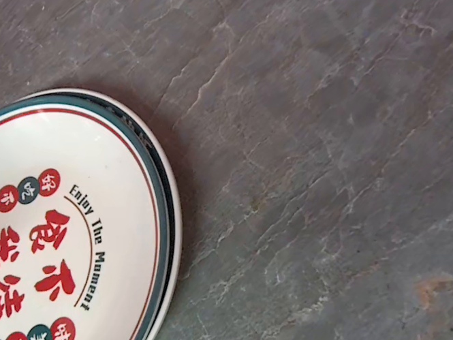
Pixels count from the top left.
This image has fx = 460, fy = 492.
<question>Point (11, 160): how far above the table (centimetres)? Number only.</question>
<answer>2</answer>
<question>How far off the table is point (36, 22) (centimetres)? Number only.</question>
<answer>0</answer>
